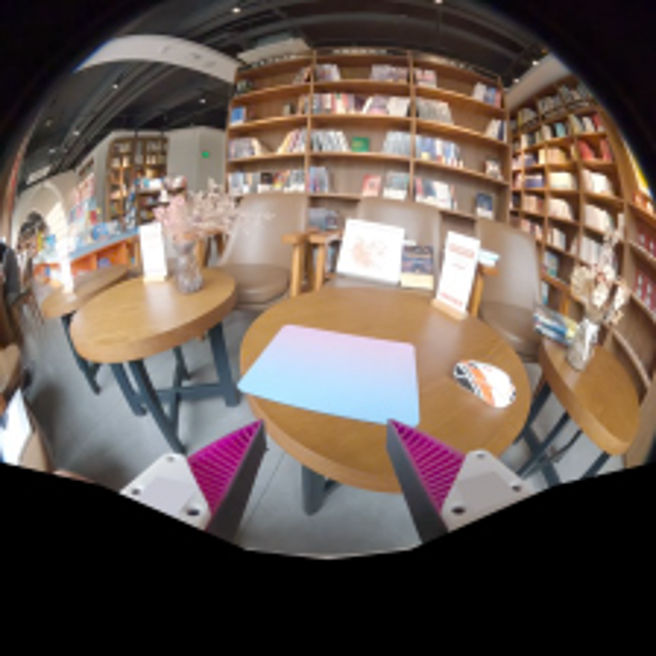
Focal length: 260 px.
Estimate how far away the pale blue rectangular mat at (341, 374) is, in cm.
42.3
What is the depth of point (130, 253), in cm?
223.5
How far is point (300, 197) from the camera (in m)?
1.247
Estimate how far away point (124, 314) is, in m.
0.520
